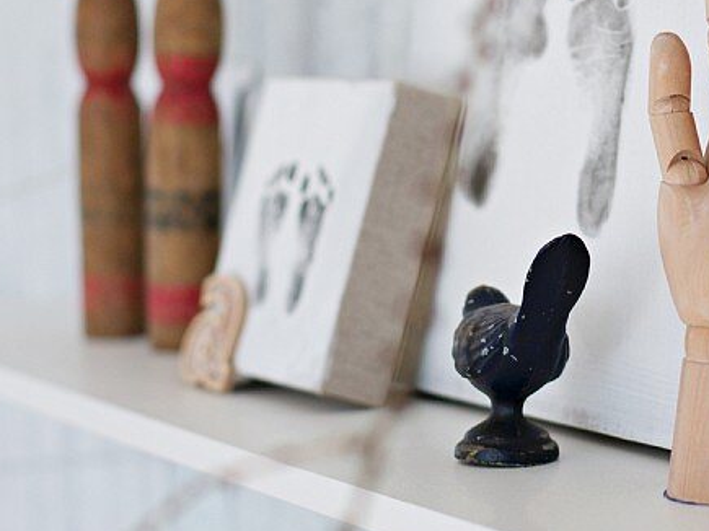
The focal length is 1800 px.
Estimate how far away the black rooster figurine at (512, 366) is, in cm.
103.1
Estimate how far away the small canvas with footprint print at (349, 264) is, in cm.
126.4
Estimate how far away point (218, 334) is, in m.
1.343
